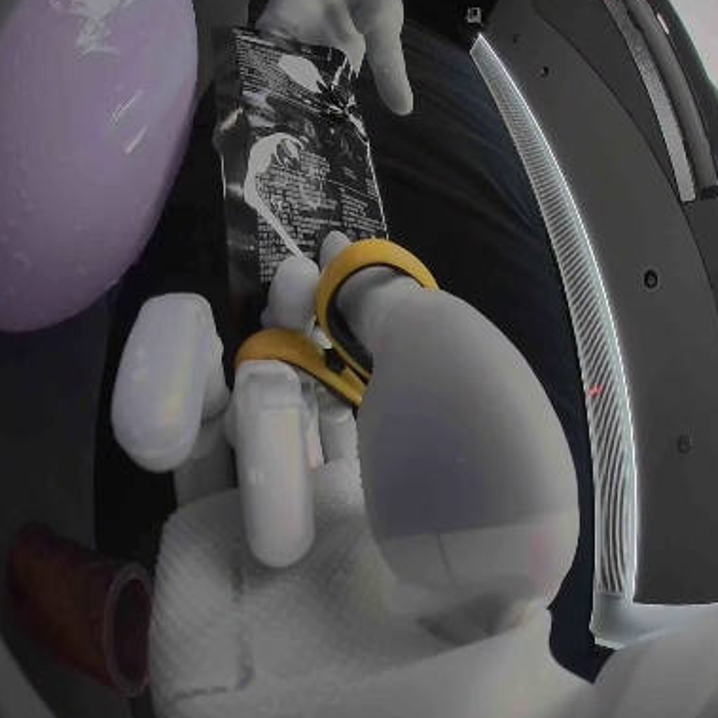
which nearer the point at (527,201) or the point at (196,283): The point at (196,283).
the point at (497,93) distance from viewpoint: 1391 mm.
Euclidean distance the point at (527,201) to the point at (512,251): 473 mm.
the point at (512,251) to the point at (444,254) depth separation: 159 mm.
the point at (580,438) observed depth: 924 mm.
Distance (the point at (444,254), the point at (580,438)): 978 mm.
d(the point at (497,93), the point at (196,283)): 2309 mm.
